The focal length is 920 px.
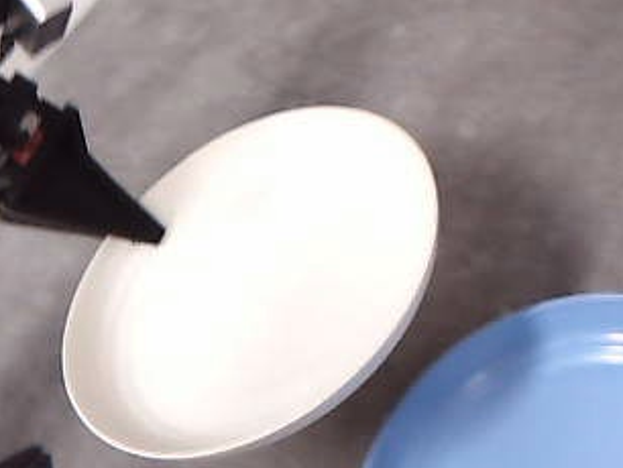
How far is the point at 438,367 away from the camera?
0.423 m

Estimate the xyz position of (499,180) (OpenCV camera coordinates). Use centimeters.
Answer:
(10.7, -3.1, 51.5)

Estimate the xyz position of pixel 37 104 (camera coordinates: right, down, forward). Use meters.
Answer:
(-0.124, -0.059, 0.434)

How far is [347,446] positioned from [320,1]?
40.1 centimetres

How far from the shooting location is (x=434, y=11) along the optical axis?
647 millimetres

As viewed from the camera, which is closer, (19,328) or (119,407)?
(119,407)

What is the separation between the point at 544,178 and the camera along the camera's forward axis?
1.636 ft

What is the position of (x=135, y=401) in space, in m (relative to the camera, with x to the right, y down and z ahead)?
(-0.080, 0.077, 0.424)

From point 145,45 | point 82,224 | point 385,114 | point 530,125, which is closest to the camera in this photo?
point 82,224

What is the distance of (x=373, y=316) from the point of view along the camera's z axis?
0.386m

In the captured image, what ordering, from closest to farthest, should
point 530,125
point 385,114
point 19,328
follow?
point 530,125 < point 385,114 < point 19,328

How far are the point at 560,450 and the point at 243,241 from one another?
7.23 inches

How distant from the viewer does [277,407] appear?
383 millimetres

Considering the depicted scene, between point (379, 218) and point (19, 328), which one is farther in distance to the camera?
point (19, 328)

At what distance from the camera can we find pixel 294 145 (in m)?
0.464

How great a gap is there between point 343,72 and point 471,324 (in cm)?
25.9

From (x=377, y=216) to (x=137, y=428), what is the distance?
0.141 meters

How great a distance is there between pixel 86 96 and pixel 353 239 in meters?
0.464

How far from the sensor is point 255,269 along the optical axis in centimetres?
45.0

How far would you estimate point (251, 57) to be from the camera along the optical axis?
2.388 ft

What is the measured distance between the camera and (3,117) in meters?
0.422

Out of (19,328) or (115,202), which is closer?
(115,202)

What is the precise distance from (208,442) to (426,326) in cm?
14.3
